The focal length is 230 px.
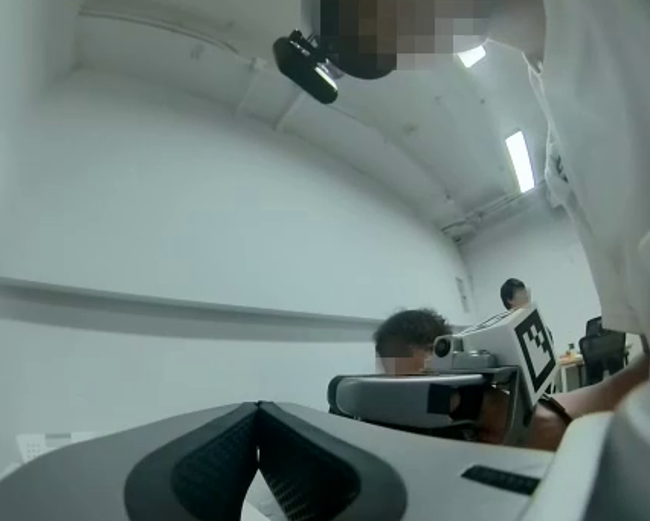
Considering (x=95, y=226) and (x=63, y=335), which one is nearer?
(x=63, y=335)

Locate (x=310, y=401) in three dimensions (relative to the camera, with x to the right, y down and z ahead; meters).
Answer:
(-0.053, 0.844, 1.258)

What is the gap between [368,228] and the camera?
7.544 feet

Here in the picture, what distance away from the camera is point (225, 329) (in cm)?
108.0

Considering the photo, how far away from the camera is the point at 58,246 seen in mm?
552

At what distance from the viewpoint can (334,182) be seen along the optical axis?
2.25m

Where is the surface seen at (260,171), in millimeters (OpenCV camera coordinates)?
(-448, -657, 1597)

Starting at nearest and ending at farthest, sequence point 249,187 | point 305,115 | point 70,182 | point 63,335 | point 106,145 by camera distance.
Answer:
1. point 63,335
2. point 70,182
3. point 106,145
4. point 249,187
5. point 305,115

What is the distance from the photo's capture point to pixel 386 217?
8.940ft

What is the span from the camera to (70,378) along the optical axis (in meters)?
0.49

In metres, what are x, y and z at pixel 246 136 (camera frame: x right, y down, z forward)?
(-0.584, -1.015, 1.685)

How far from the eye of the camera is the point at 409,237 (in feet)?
9.78

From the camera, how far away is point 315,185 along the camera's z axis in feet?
6.53

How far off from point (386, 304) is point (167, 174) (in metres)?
1.87

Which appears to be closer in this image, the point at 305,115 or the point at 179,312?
the point at 179,312

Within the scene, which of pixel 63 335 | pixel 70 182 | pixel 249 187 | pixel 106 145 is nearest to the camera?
pixel 63 335

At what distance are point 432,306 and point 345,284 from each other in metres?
1.53

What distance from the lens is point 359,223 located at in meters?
2.21

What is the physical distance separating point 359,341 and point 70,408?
182.5 centimetres

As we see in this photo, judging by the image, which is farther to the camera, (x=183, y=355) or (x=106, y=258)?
(x=183, y=355)

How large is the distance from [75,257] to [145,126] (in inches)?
39.43

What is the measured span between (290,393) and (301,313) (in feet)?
1.54

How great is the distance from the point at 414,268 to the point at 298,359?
187.9cm
